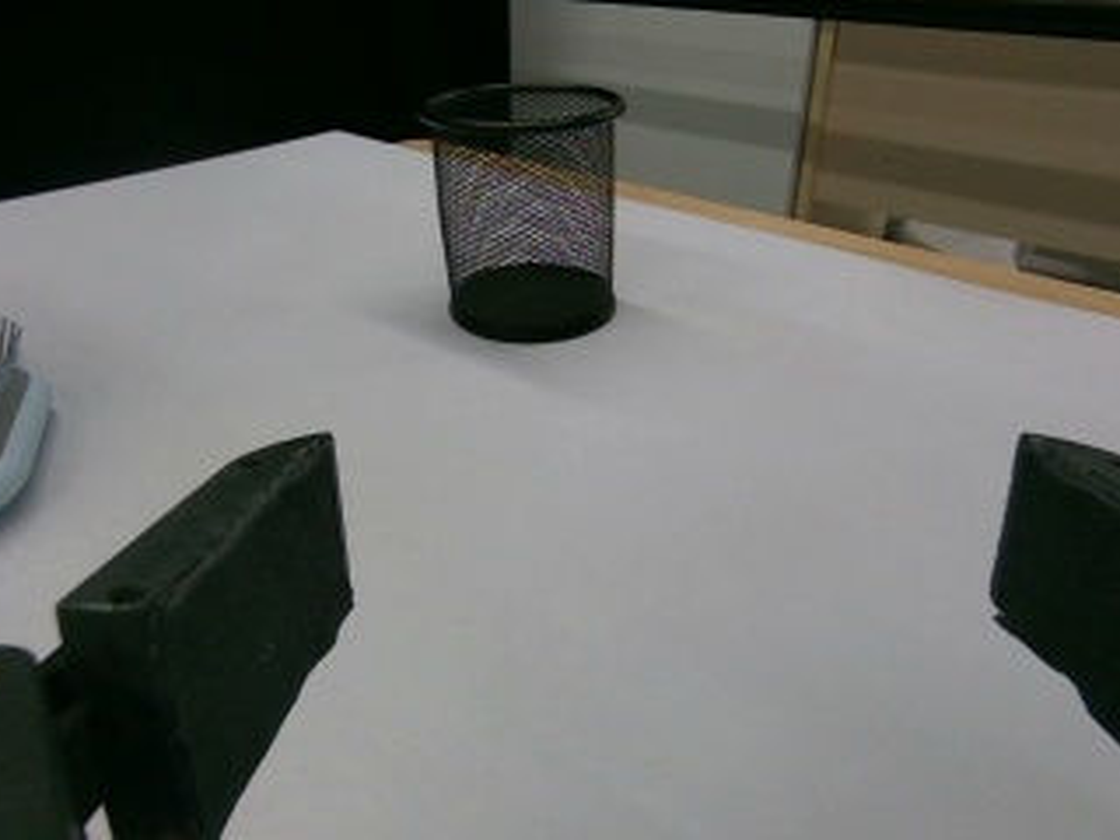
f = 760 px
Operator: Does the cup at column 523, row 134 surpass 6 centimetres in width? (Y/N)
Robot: Y
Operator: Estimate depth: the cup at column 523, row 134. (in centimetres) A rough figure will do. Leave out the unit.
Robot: 30
